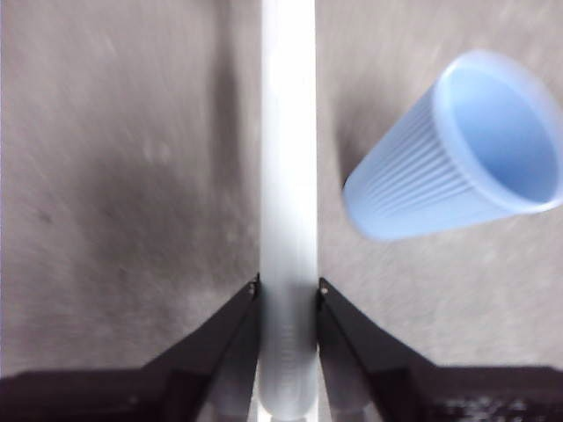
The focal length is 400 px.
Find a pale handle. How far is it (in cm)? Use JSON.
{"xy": [288, 176], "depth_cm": 11.8}
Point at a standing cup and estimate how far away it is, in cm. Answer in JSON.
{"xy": [458, 163], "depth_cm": 17.2}
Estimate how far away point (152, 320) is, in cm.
20.2
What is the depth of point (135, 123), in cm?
23.6
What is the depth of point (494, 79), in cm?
21.1
